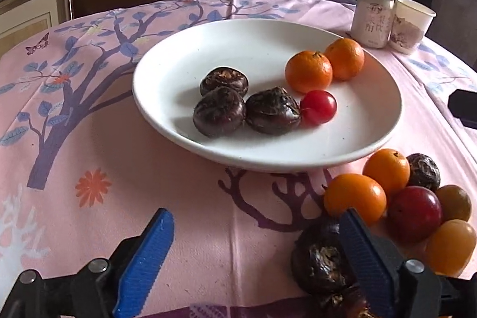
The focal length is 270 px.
Q1. Along the image's horizontal, which way should someone push the small red fruit at (318, 104) to move it toward the dark brown round fruit at (220, 112), right or left? Answer in JSON.
A1. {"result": "left"}

Q2. After turning the image a quarter turn counterclockwise, would the dark brown round fruit at (220, 112) sit above or below the small red fruit at (318, 104)? Answer in JSON.
A2. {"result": "below"}

Q3. In pixel coordinates with the origin at the top-left and y increasing downward, which has the smaller y value: the orange at (359, 192) or the small red fruit at (318, 104)? Answer in JSON.
A3. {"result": "the small red fruit"}

Q4. After mirroring the image top-to-bottom, which would appear higher, the orange at (359, 192) or the small red fruit at (318, 104)? Answer in JSON.
A4. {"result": "the orange"}

